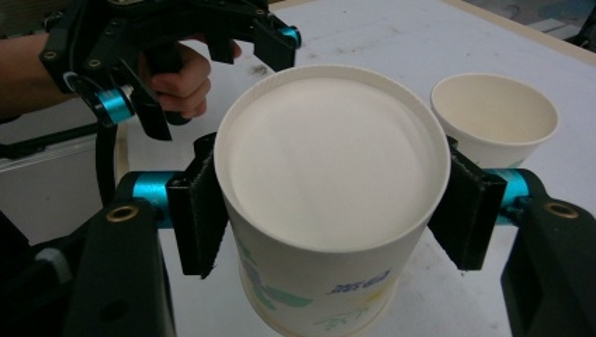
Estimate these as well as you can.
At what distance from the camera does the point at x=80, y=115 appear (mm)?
1363
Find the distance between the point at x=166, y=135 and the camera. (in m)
0.143
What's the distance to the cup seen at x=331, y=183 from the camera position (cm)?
7.8
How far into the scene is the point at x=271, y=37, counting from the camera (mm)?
175
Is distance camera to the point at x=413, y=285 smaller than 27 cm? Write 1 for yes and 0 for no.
1
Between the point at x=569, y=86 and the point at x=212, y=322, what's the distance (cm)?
41.0
